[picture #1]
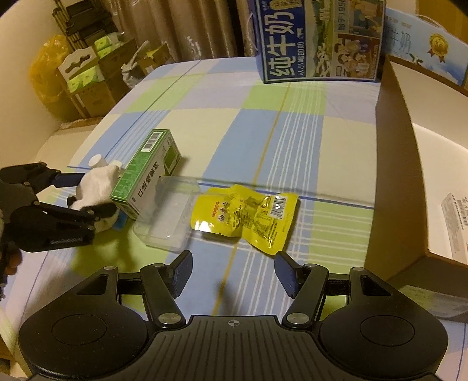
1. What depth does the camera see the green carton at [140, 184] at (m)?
0.235 m
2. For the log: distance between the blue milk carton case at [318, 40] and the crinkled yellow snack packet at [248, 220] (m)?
0.378 m
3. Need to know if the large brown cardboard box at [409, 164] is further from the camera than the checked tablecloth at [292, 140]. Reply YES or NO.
NO
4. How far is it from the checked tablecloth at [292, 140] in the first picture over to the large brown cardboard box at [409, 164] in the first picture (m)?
0.193 m
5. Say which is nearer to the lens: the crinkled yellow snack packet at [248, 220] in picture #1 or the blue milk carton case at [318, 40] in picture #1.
The crinkled yellow snack packet
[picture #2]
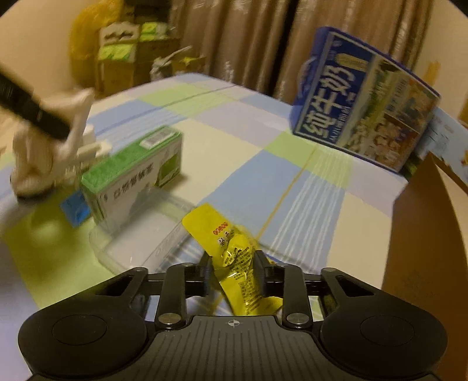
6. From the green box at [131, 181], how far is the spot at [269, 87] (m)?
1.438 m
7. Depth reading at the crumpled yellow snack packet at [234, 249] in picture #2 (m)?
0.132 m
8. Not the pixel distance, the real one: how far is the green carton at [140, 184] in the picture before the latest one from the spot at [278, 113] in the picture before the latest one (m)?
0.247 m
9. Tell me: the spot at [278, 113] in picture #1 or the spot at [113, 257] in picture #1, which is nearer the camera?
The spot at [113, 257] in picture #1
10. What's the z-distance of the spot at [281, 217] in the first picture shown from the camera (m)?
0.227 m
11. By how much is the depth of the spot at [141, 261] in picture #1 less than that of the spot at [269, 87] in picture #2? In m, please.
1.111 m
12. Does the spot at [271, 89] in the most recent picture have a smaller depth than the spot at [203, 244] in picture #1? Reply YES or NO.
NO
